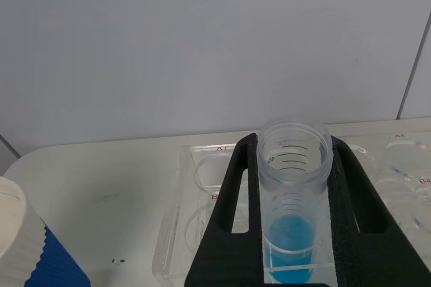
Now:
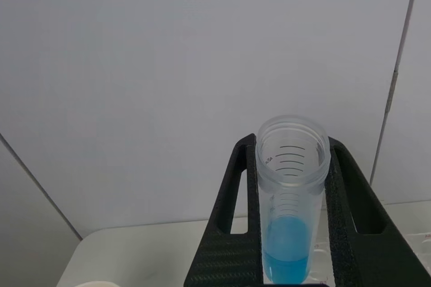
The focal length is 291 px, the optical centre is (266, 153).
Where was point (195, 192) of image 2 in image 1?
[166, 91]
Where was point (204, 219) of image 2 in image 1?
[181, 136]
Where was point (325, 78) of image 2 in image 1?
out of view
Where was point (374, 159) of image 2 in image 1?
[419, 39]
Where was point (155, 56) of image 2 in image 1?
out of view
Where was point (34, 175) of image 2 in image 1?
out of view
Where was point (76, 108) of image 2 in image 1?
out of view
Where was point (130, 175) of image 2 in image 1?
[69, 58]
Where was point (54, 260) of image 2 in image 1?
out of view
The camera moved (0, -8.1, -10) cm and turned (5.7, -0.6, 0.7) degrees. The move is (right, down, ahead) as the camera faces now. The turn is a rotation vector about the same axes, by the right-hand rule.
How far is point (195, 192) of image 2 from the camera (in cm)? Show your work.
In image 1: (166, 91)
Lens distortion: small
Corrected for the turn = (166, 91) rotated by (-5.7, 0.6, -0.7) degrees = (170, 122)
Shift in y = 122 − 192 = -70 px
Pixels from centre = 122 − 153 = -31 px
Depth = (focal length × move down − pixels from centre × move ahead) ÷ shift = (291 × (-8.1) − (-31) × (-10)) ÷ (-70) = (-2357.1 − 310) ÷ (-70) = -2667.1 ÷ (-70) = 38.1 cm
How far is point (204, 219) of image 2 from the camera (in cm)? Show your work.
In image 1: (181, 136)
Lens distortion: small
Corrected for the turn = (181, 136) rotated by (-5.7, 0.6, -0.7) degrees = (184, 166)
Shift in y = 166 − 219 = -53 px
Pixels from centre = 166 − 153 = 13 px
Depth = (focal length × move down − pixels from centre × move ahead) ÷ shift = (291 × (-8.1) − 13 × (-10)) ÷ (-53) = (-2357.1 − (-130)) ÷ (-53) = -2227.1 ÷ (-53) = 42.0 cm
